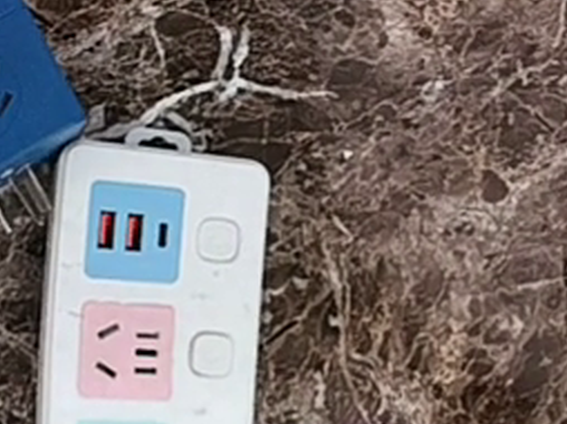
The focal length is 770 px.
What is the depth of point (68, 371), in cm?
25.5
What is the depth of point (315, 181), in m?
0.326
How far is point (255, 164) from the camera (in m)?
0.286
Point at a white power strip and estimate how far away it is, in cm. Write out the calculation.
Location: (159, 230)
Endpoints: (38, 402), (252, 417)
Size in pixels = √((252 − 38)² + (417 − 402)²) = 215 px
True size ≈ 7.9 cm
Distance = focal length × true size ÷ size in pixels = 770 × 7.9 ÷ 215 = 28.3 cm
